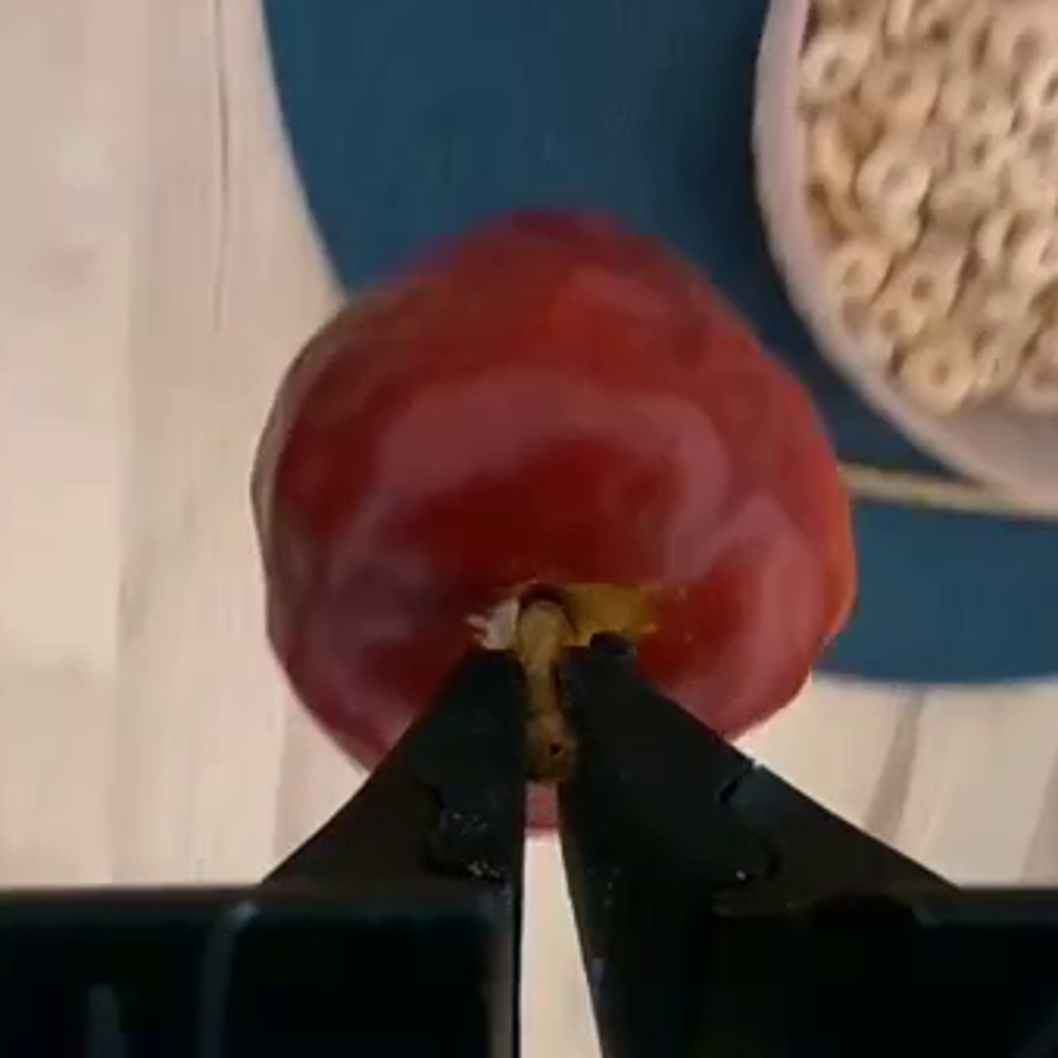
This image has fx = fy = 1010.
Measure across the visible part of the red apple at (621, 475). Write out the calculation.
True size ~ 6.9 cm
Edge pixels: (257, 501), (833, 461)
Apparent size = sqrt((833 - 257)**2 + (501 - 461)**2) = 577 px
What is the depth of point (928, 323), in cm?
22.9
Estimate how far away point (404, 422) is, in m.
0.11
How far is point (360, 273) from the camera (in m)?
0.25
